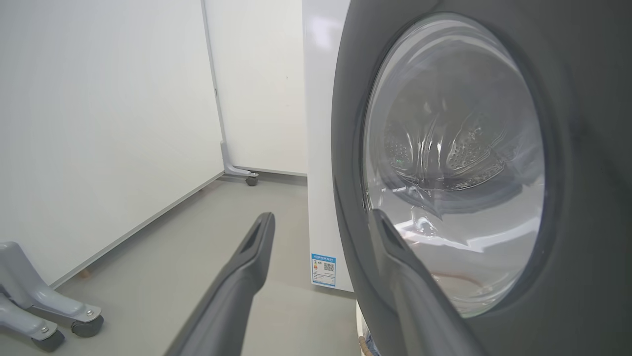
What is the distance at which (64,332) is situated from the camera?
0.547 m

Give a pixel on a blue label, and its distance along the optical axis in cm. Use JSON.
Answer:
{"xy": [324, 269], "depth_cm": 62.6}

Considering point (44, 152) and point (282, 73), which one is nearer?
point (44, 152)

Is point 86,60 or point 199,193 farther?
point 199,193

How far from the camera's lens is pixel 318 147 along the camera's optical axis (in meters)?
0.502

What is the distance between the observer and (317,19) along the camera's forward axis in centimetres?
41.3

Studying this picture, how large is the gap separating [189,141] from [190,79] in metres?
0.250

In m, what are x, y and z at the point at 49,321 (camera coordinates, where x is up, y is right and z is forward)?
(-0.346, -0.614, 0.522)

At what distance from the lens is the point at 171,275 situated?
2.377ft

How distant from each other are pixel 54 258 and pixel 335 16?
0.864 metres

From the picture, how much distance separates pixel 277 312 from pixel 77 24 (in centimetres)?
88.6

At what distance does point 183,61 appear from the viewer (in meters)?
0.948

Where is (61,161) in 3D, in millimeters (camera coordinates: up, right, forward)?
(25, -638, 589)

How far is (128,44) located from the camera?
0.722 meters

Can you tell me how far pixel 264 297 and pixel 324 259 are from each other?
7.97 inches

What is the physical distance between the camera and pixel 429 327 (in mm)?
61

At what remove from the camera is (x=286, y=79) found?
1.063 metres

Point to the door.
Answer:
(568, 149)

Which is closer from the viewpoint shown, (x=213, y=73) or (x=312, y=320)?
(x=312, y=320)
